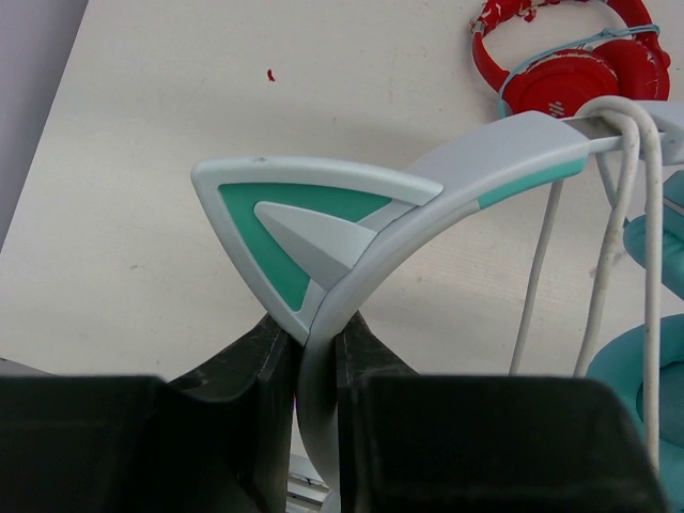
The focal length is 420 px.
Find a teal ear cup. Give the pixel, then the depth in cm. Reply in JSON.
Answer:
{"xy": [632, 374], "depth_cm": 16.5}

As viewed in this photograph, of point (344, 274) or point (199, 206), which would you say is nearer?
point (344, 274)

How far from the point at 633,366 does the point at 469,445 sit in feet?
0.580

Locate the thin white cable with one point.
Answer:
(537,266)

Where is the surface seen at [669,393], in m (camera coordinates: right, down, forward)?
(0.126, 0.050, 0.155)

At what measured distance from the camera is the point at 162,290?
0.446 m

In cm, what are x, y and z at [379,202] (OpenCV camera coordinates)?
(1.0, -1.3, 9.2)

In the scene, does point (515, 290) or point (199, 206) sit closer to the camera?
point (515, 290)

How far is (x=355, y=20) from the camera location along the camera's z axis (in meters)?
0.460

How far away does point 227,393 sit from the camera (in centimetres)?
6.8

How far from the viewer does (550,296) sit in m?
0.415

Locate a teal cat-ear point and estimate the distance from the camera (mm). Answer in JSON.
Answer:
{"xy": [299, 215], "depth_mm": 92}

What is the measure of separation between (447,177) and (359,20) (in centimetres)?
44.4

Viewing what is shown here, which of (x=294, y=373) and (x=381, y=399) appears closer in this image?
(x=381, y=399)

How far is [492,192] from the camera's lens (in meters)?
0.090

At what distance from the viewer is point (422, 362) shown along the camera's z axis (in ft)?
1.371

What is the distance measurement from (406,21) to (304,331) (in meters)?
0.455

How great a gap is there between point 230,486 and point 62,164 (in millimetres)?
521

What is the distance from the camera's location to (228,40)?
470 mm

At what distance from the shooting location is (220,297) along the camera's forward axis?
0.440m
